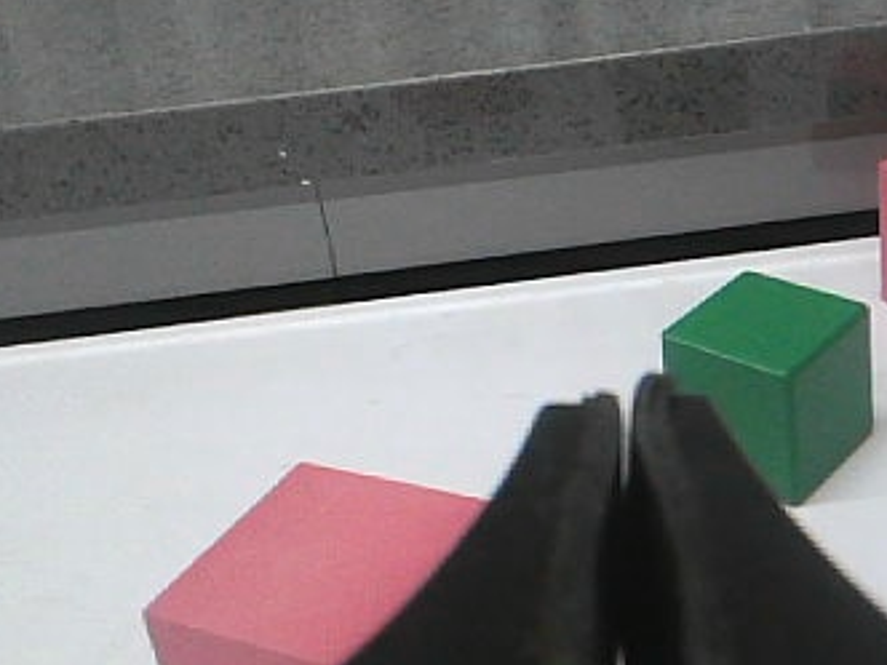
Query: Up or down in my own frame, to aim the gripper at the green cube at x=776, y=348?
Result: down
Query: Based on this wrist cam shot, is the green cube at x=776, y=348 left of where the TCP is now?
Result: no
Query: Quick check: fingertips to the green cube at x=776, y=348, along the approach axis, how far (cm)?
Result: 26.1 cm
